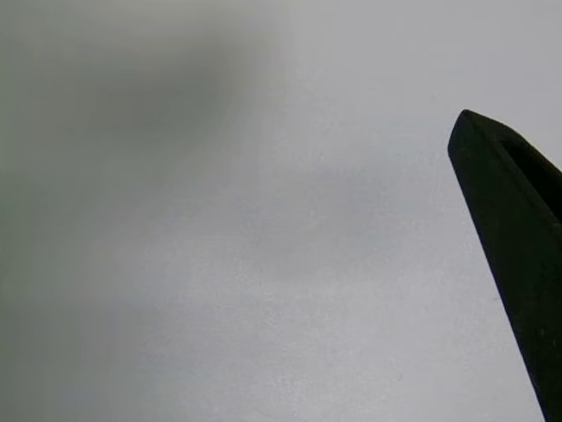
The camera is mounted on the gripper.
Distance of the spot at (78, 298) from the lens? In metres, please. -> 0.232 metres
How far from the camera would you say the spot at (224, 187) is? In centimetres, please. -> 23.8 centimetres
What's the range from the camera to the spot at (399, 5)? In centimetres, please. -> 24.4 centimetres
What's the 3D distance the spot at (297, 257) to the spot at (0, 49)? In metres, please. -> 0.132 metres
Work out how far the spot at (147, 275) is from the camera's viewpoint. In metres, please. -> 0.236 metres
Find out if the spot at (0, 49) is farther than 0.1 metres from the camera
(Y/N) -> Y
